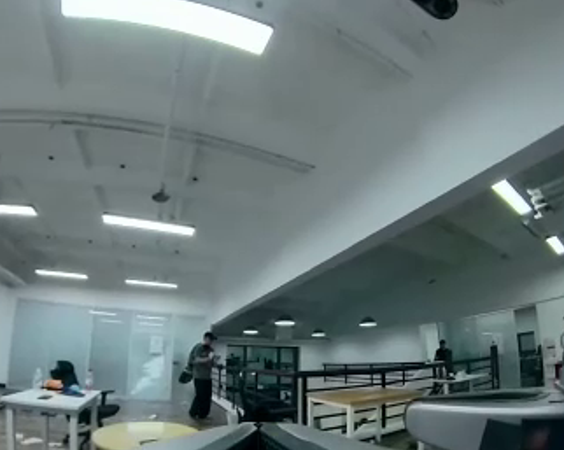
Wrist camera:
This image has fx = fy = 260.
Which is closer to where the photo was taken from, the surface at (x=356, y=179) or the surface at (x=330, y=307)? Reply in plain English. Closer: the surface at (x=356, y=179)
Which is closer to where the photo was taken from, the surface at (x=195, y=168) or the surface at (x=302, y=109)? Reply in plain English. Closer: the surface at (x=302, y=109)
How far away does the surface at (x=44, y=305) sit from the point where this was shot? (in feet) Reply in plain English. 15.5 feet from the camera.
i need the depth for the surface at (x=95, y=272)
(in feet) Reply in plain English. About 18.3 feet from the camera.
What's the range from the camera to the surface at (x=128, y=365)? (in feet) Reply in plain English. About 16.4 feet from the camera.
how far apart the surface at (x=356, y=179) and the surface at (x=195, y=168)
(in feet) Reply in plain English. Just about 7.4 feet.
